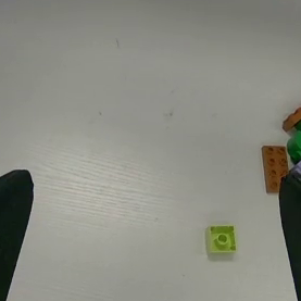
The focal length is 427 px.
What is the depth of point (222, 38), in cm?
64.3
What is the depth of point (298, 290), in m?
0.127
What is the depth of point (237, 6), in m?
0.672
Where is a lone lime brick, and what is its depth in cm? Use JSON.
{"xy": [223, 238], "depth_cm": 50.8}
